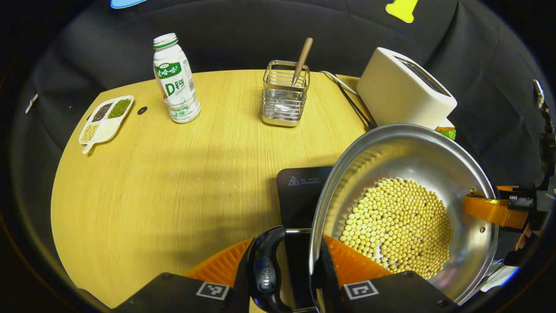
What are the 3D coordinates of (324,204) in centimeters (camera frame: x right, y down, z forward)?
(3.3, 3.9, 12.6)

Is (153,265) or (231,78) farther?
(231,78)

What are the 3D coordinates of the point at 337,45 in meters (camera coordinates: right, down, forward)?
(0.193, -0.416, 0.478)

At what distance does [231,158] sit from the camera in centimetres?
29.6

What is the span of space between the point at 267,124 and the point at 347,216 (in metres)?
0.24

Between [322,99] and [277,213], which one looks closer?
[277,213]

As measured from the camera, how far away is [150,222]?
21.4 cm

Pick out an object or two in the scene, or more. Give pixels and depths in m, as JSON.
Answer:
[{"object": "tabletop", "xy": [159, 188], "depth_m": 0.250}]

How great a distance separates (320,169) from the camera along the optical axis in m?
0.23

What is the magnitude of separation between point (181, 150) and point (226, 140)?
0.08 metres

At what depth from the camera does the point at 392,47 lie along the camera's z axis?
19.05 inches

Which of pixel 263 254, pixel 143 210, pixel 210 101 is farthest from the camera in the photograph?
pixel 210 101

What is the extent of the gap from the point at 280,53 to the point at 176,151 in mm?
455

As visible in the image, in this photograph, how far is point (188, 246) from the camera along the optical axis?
0.666 feet

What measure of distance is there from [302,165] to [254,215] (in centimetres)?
11.8

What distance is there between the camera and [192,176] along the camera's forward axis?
270 mm

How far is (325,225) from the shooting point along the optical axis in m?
0.16

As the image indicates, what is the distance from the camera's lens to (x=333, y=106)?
1.309ft
